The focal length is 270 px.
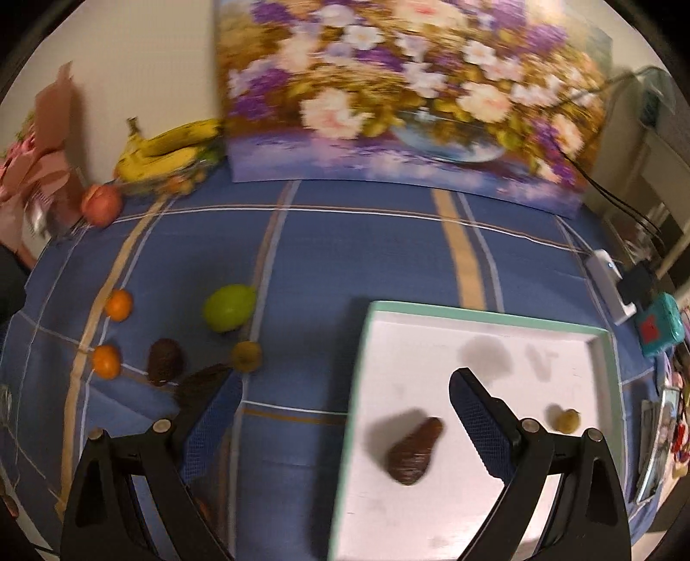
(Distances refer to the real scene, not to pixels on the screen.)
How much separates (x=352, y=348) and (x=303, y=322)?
1.91 inches

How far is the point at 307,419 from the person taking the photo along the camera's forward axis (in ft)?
0.61

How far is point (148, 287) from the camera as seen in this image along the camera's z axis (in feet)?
0.80

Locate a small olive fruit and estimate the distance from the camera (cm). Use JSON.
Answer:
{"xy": [246, 357], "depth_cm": 19.3}

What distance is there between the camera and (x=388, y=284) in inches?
9.70

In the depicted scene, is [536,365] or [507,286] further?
[507,286]

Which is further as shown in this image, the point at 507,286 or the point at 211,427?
the point at 507,286

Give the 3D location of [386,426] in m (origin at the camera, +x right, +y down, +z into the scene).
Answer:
(0.032, 0.098, 0.180)

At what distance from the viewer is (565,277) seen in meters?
0.26

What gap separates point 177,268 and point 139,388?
14.0 centimetres

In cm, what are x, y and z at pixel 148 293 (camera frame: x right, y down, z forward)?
(-22.2, -0.4, 24.1)

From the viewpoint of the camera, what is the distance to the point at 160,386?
0.621 ft

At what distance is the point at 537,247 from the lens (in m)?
0.28

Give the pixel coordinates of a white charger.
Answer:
(612,279)

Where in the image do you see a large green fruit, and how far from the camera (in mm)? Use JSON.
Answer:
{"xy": [228, 307], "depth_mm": 204}

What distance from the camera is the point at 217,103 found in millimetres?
311

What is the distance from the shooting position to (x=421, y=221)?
29.7 cm

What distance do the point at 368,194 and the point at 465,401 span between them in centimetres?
29.1

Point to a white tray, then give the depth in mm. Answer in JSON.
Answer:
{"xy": [431, 345], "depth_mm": 215}

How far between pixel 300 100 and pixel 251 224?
0.17 metres

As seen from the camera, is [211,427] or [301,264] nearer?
[211,427]
